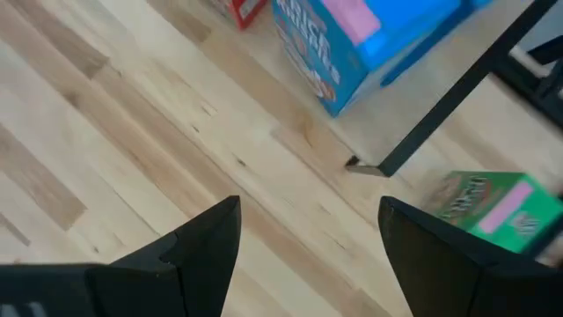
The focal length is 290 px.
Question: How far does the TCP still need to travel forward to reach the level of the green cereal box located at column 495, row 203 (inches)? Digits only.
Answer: 4.7

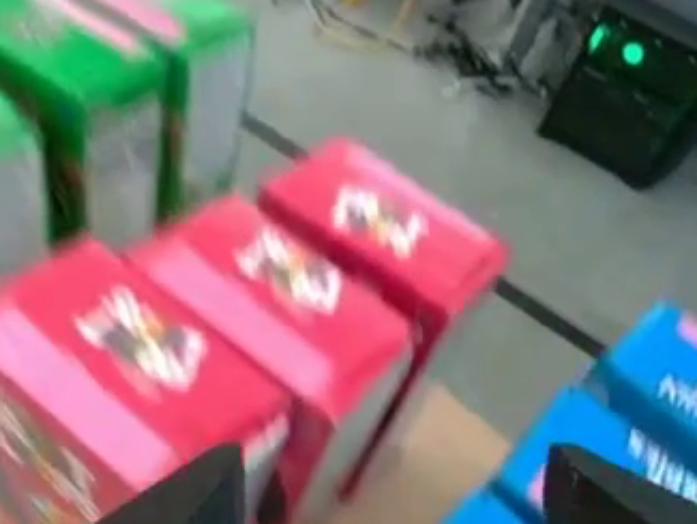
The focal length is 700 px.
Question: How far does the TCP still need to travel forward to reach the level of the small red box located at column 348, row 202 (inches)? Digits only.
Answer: 4.7

